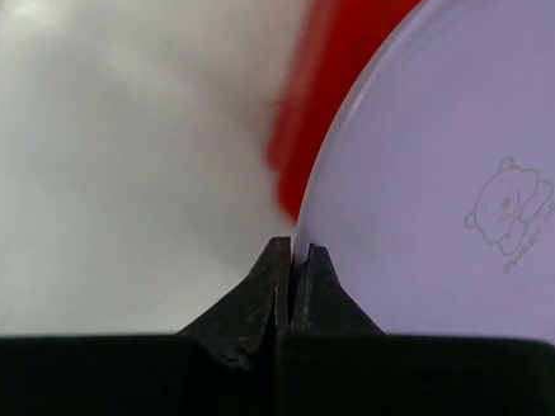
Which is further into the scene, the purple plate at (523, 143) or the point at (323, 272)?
That would be the purple plate at (523, 143).
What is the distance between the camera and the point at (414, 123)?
That's 14.4 cm.
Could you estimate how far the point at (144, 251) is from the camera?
It's 31.0 cm away.
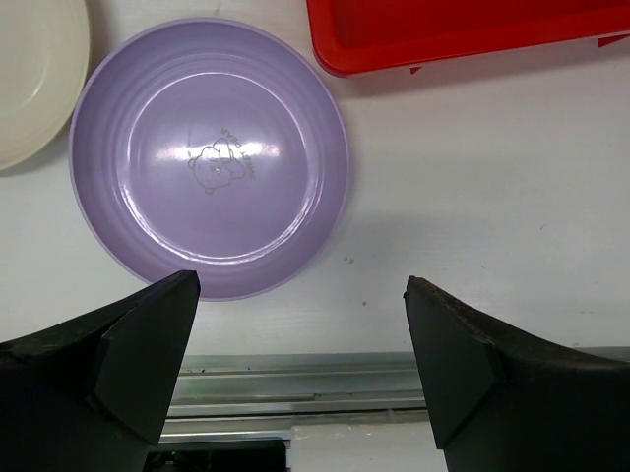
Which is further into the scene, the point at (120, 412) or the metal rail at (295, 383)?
That would be the metal rail at (295, 383).
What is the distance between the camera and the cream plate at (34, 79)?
That's 28.1 cm.
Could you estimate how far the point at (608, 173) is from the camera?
It's 31.3 cm away.
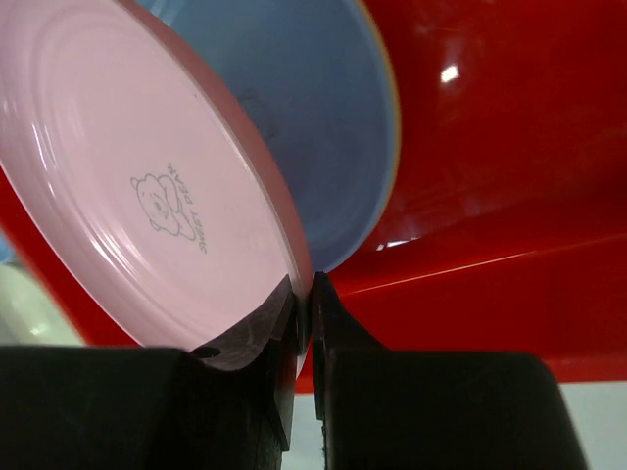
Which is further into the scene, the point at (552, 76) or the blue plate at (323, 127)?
That would be the blue plate at (323, 127).
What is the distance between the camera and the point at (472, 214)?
That's 21.0 cm.
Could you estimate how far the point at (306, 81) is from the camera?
It's 19.6 cm away.
